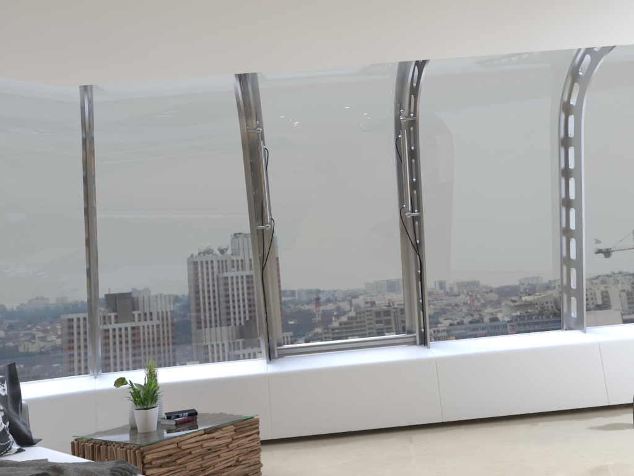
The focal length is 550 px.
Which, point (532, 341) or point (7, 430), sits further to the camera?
point (532, 341)

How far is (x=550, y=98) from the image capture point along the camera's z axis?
206 inches

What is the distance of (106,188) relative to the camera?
5.21 meters

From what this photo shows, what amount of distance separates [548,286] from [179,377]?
3.73 metres

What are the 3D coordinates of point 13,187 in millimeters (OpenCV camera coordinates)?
(-2676, -446, 4848)

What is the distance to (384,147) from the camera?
5.29m

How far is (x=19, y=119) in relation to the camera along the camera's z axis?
186 inches

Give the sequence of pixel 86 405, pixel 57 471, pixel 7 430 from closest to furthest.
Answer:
pixel 57 471 < pixel 7 430 < pixel 86 405

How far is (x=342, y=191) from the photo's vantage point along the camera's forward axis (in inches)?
210

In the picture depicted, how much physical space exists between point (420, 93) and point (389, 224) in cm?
129

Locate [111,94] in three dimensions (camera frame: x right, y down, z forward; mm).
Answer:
(-1798, -1255, 4809)

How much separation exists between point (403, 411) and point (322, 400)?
0.74 metres

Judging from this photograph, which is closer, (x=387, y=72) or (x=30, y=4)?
(x=30, y=4)

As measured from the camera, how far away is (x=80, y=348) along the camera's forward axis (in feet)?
17.5

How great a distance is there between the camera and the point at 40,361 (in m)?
5.14

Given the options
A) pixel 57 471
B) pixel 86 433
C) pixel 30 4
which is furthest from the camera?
pixel 86 433

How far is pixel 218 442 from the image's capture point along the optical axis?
3665 mm

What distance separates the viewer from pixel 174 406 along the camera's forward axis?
4912mm

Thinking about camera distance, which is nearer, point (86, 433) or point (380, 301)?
point (86, 433)

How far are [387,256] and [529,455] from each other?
2.24 meters

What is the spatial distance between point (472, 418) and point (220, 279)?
2680 millimetres

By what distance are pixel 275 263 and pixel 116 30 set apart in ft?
8.66

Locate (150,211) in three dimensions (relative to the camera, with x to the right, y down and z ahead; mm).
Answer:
(-1592, -258, 5258)
